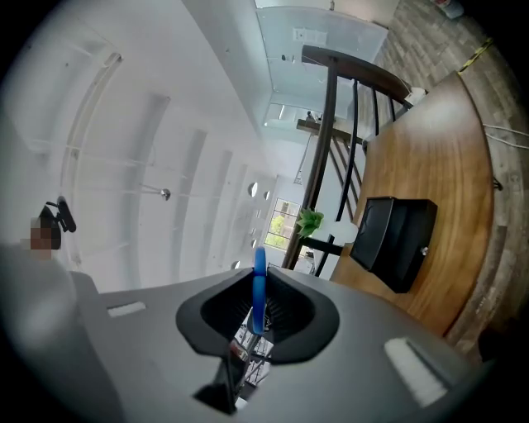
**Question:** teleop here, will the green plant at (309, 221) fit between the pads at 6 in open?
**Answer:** yes

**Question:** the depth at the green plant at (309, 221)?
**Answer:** roughly 57.2 cm

